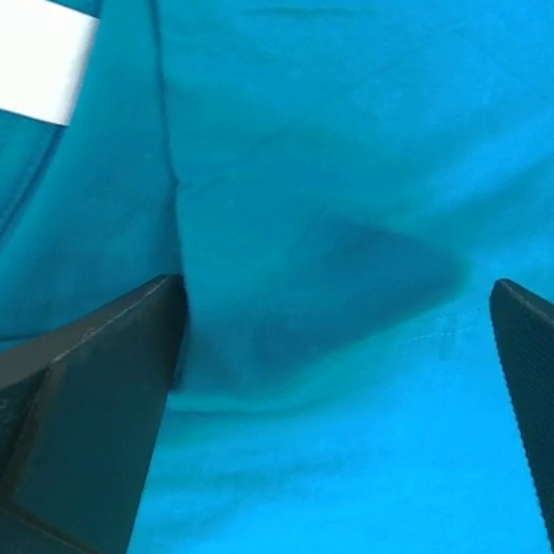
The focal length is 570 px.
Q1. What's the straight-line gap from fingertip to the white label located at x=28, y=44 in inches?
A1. Around 4in.

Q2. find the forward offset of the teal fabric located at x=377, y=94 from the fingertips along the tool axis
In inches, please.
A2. Around 2in.

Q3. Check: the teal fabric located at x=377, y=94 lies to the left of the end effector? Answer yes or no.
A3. No.

